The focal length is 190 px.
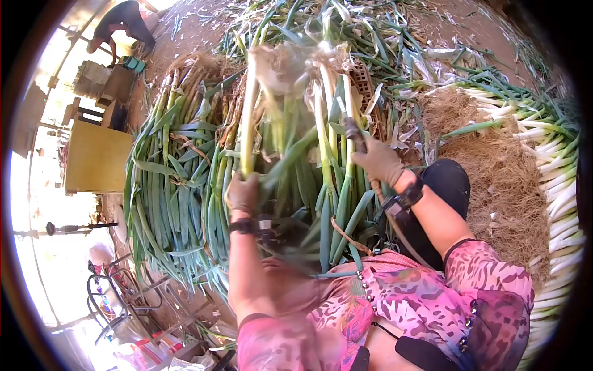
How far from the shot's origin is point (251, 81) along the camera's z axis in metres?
0.468

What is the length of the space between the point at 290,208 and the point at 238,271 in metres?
0.321

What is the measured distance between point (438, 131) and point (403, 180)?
0.654m

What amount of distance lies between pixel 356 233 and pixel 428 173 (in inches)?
12.29

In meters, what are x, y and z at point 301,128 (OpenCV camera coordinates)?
(0.001, -0.197, 0.617)

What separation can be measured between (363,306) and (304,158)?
0.465 metres

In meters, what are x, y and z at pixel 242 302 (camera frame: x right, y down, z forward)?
(-0.115, 0.228, 0.315)

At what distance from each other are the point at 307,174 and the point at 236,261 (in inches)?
13.92

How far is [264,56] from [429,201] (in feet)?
2.023

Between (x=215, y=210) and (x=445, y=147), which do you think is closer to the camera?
(x=215, y=210)

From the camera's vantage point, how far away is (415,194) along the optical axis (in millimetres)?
328

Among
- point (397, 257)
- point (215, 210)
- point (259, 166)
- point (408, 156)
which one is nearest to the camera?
point (397, 257)

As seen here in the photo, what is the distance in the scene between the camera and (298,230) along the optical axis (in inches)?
28.93

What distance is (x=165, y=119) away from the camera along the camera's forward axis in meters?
0.569

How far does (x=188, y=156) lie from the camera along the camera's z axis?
23.22 inches

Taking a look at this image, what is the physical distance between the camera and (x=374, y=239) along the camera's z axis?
63.2 centimetres

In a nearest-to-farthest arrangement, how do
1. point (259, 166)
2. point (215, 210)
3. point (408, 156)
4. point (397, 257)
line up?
1. point (397, 257)
2. point (215, 210)
3. point (259, 166)
4. point (408, 156)

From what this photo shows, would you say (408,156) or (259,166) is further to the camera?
(408,156)

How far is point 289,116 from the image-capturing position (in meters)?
0.628

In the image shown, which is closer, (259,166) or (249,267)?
(249,267)

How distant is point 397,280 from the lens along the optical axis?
0.250 meters

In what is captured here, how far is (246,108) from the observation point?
0.472m

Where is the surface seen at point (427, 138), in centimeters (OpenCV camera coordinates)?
(65.0, -25.1, 79.2)
